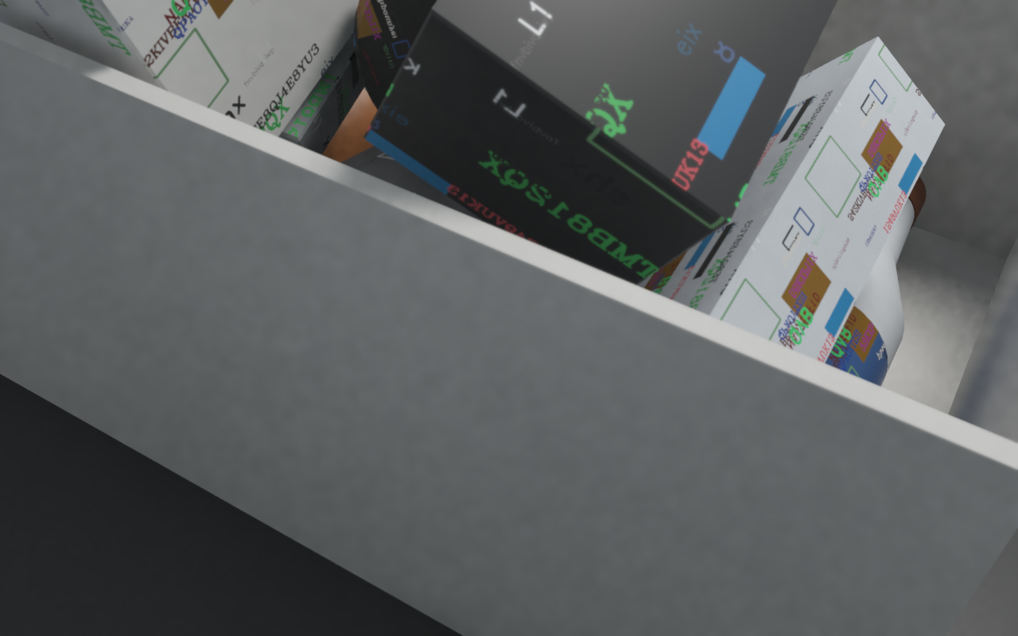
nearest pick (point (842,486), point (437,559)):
Point (842,486).
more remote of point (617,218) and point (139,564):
Point (139,564).
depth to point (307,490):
34.8 cm.
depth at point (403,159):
28.7 cm.
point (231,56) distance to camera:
30.8 cm.
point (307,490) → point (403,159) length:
12.1 cm.
